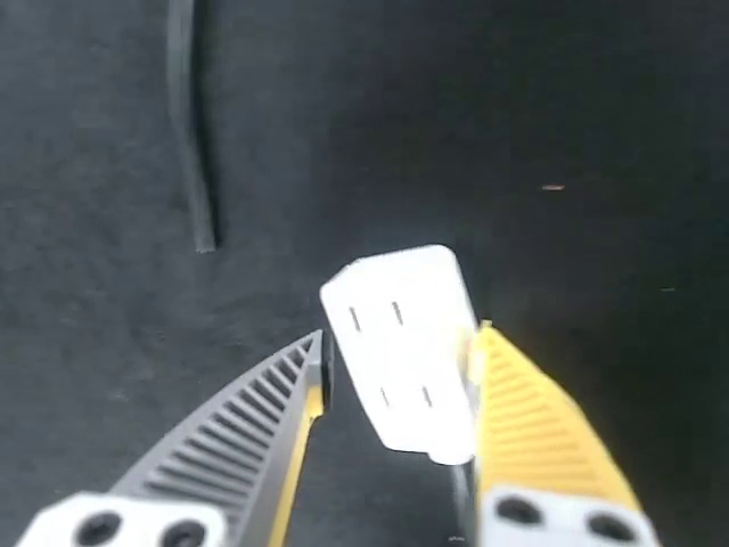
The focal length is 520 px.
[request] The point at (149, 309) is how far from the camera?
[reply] About 5.6 inches
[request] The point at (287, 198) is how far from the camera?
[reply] About 5.3 inches
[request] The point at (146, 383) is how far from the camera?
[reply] About 5.9 inches
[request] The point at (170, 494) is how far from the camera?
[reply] About 3.1 inches
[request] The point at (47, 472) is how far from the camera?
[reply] About 6.2 inches
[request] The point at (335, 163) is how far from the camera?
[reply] About 5.2 inches
